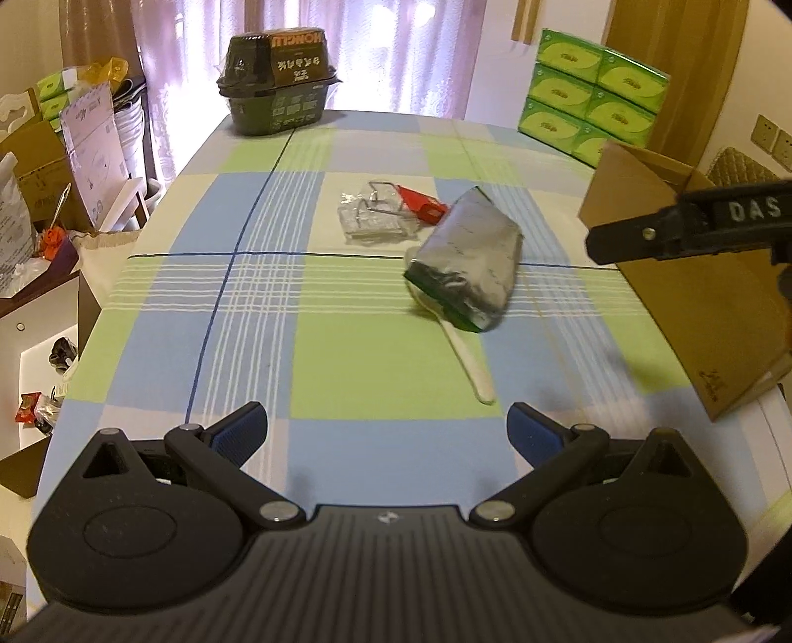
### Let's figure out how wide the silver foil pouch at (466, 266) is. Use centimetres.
Probably around 8.1 centimetres.

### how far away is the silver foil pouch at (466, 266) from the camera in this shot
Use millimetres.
283 millimetres, roughly.

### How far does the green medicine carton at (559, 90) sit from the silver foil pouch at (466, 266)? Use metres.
I'd say 0.562 metres.

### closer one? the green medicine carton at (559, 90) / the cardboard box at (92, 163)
Should be the green medicine carton.

